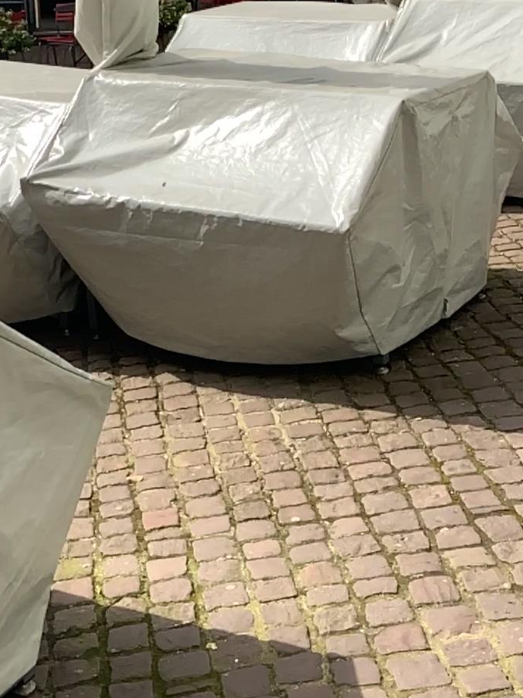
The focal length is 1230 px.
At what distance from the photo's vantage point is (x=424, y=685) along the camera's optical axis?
2.40 meters

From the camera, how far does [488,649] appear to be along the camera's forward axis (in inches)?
98.1

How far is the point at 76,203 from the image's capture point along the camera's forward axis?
13.0ft

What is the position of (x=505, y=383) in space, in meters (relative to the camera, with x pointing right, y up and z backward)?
(0.74, -0.10, -3.78)

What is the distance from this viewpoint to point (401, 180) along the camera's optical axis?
3853 mm

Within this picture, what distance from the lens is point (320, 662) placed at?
8.24 ft

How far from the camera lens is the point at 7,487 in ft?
7.36

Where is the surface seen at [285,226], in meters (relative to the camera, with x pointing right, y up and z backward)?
(0.07, 0.36, -3.58)

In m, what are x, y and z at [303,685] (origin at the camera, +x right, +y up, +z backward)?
(0.08, -0.65, -2.44)

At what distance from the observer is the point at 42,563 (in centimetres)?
243

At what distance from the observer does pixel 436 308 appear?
163 inches

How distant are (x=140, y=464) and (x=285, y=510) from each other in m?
0.53

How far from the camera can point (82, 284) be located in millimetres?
4208
